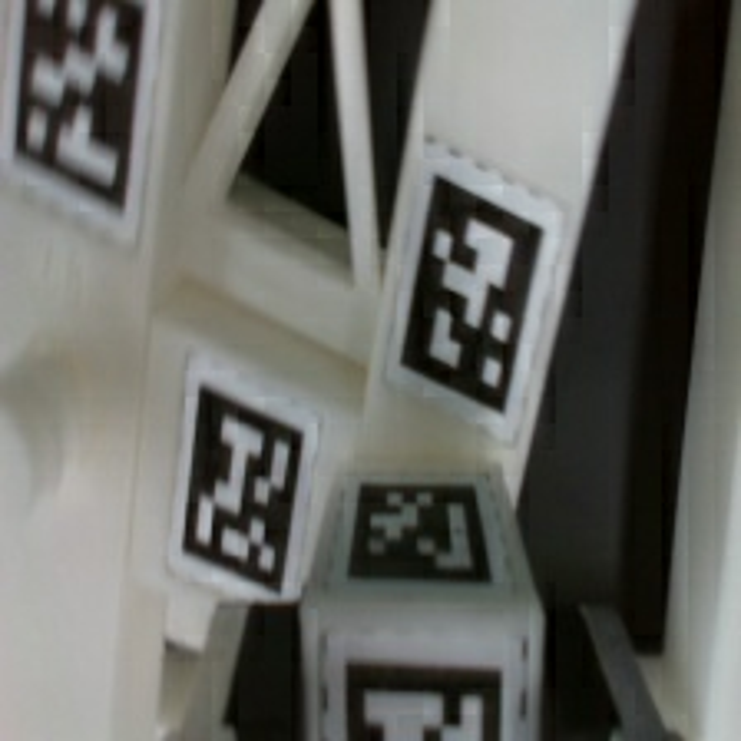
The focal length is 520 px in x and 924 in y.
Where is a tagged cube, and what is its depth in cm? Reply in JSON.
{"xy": [421, 620], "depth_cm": 6.2}
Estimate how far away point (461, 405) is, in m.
0.094
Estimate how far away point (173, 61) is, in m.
0.087
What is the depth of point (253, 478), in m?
0.098
